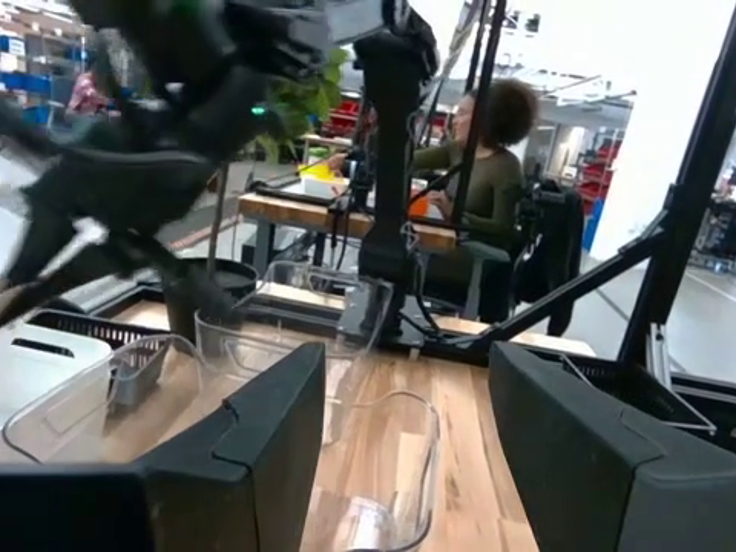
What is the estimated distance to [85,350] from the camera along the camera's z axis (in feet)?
1.25

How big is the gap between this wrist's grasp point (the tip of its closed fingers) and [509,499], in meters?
0.42

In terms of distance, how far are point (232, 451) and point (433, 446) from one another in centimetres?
49.8

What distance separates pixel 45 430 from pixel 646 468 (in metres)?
0.38

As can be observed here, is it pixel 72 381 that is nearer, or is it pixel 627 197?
pixel 72 381

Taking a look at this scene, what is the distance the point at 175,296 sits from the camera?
1.985 feet

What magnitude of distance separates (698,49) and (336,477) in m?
4.91

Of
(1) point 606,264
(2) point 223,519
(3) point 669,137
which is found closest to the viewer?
(2) point 223,519

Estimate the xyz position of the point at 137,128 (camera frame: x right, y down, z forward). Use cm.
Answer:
(-12.9, -8.3, 27.7)

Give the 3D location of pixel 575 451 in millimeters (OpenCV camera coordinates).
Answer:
(30, 25, 70)

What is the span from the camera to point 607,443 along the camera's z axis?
2.48 inches

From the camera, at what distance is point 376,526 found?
40.4cm

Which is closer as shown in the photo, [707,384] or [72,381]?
[72,381]

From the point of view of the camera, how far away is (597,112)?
14.488ft

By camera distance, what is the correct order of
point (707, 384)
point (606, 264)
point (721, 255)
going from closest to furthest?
point (606, 264) < point (707, 384) < point (721, 255)

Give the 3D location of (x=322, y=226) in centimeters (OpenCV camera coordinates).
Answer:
(-16.1, -17.7, 177.3)

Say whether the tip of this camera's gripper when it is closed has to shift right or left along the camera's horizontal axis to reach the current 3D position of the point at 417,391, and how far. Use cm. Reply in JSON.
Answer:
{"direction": "right", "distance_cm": 5.3}

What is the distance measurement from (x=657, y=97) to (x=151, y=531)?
16.690 ft

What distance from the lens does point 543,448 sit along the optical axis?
0.259ft

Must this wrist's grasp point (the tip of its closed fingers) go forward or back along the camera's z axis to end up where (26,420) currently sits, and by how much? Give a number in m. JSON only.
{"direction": "forward", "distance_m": 0.203}

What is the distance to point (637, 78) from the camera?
13.875 feet

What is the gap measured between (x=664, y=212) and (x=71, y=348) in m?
0.69

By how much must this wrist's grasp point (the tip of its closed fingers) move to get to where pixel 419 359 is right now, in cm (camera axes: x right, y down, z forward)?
(6.4, 10.2, 61.5)

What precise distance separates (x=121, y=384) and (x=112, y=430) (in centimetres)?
4.4

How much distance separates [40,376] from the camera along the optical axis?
0.39m

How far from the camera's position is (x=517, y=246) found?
5.259 feet

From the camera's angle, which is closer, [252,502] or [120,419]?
[252,502]
